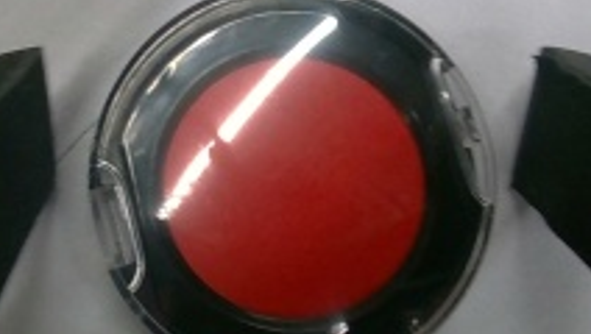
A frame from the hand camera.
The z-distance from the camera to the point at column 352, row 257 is 0.09 m.
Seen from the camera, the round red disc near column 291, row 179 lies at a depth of 0.09 m.
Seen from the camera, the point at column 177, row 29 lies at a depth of 0.10 m.
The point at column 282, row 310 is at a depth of 0.09 m.
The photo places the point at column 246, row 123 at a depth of 0.09 m.
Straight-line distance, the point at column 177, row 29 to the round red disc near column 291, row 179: 0.03 m.
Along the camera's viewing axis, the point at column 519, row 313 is 0.10 m out.
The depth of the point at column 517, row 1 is 0.11 m.
